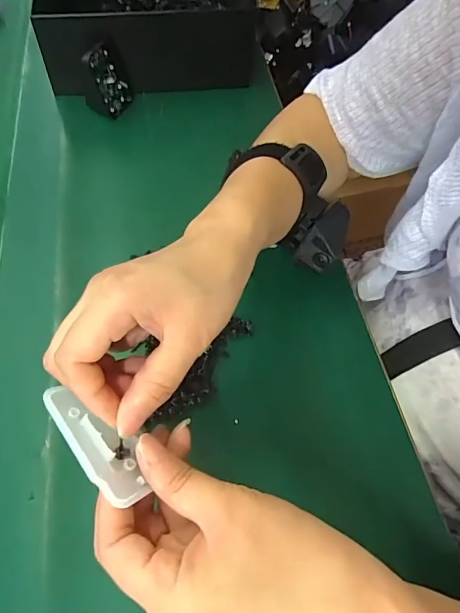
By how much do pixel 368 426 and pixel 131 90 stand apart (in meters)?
0.423

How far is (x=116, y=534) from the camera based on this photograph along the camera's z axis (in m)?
0.186

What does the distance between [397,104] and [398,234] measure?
9.2 centimetres

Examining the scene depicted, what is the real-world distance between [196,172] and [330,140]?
0.677 ft

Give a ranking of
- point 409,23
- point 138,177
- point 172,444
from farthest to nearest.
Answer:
point 138,177, point 409,23, point 172,444

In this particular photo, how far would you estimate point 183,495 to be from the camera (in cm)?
19.4

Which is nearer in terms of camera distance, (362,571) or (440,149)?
(362,571)

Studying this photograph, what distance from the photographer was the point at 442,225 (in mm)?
283

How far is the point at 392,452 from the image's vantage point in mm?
296

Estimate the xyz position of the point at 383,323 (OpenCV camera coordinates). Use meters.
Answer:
(0.130, 0.013, 0.384)

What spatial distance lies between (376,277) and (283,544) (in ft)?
0.798

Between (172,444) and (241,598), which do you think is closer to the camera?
(241,598)

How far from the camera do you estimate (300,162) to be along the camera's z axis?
0.955ft

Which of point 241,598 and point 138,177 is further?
point 138,177

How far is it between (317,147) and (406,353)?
6.94 inches

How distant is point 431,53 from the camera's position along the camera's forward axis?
243 mm

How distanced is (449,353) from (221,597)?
0.249m

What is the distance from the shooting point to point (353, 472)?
292 millimetres

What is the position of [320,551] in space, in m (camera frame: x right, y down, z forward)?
(0.035, 0.098, 0.180)

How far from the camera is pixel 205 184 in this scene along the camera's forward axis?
19.12 inches

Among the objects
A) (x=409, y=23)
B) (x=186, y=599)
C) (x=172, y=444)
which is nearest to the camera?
(x=186, y=599)

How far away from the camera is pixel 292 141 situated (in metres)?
0.301

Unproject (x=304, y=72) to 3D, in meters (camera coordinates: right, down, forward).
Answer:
(0.124, -0.408, 0.728)
